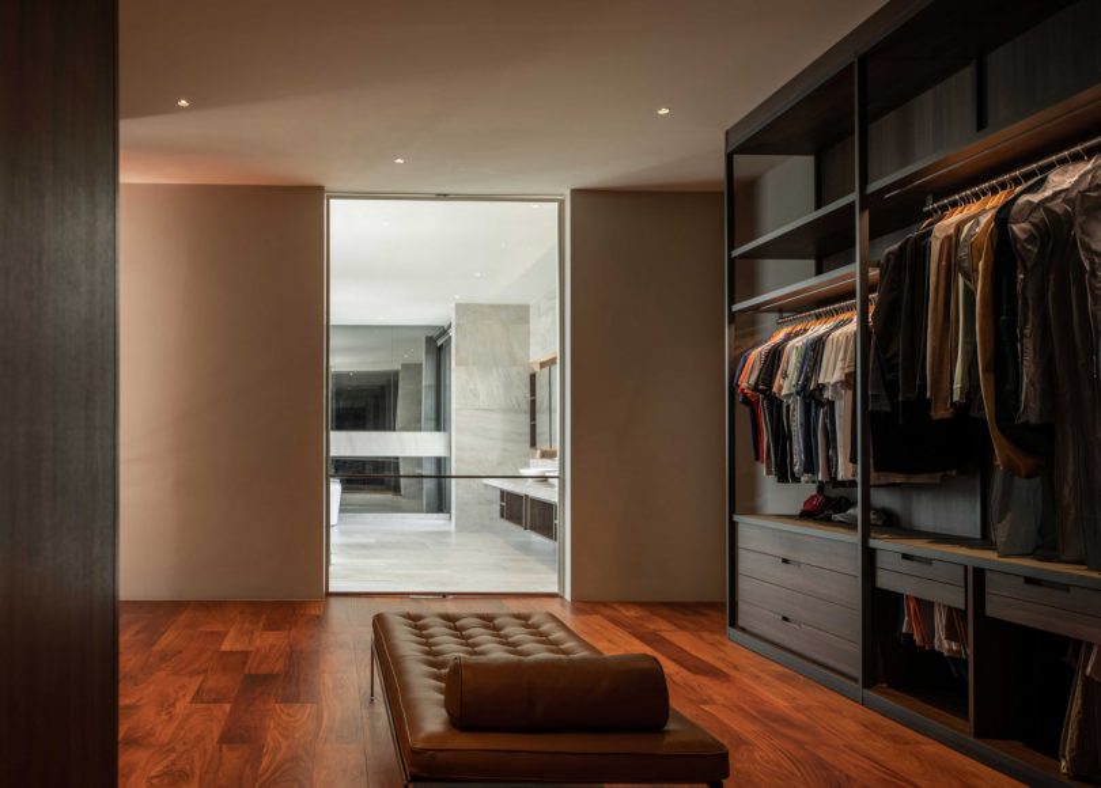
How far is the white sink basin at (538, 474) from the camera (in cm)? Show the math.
Edge pixels: (519, 473), (558, 473)
Actual size ≈ 26.4 cm
Apparent size = 558 - 519 = 39 px
Focal length ≈ 1070 px
Distance = focal length * actual size / apparent size = 1070 * 26.4 / 39 = 724.3 cm
